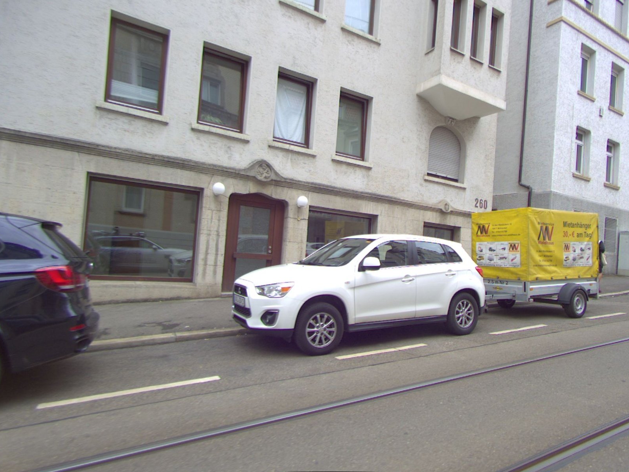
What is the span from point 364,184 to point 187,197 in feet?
19.1

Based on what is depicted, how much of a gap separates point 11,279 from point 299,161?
6519 mm

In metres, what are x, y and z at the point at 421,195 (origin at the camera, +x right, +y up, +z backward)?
(3.11, 1.13, -11.12)

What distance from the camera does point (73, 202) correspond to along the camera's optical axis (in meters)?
7.15

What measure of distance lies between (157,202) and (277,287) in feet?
28.2

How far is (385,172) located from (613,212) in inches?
495

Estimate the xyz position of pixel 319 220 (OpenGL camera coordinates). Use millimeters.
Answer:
(200, 568, -14737)

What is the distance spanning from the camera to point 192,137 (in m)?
8.12

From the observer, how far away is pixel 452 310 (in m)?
6.21

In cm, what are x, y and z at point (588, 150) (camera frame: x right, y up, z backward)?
(1116, 334, -1531)

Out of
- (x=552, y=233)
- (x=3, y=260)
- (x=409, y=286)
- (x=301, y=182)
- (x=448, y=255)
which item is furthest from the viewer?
(x=301, y=182)

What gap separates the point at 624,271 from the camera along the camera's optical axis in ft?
52.0

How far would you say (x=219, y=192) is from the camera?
8.38m

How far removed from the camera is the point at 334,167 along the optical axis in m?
9.75

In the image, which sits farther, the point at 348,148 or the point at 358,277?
the point at 348,148

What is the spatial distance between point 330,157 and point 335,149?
1.97ft

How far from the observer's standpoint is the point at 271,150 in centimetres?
888

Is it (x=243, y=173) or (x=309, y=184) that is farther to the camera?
(x=309, y=184)

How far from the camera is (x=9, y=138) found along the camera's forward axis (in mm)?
6704

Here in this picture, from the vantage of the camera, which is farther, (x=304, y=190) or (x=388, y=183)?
(x=388, y=183)

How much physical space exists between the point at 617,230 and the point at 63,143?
779 inches

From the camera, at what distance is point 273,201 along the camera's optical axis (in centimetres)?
924

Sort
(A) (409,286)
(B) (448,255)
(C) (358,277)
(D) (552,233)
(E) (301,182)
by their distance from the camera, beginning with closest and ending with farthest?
(C) (358,277) < (A) (409,286) < (B) (448,255) < (D) (552,233) < (E) (301,182)
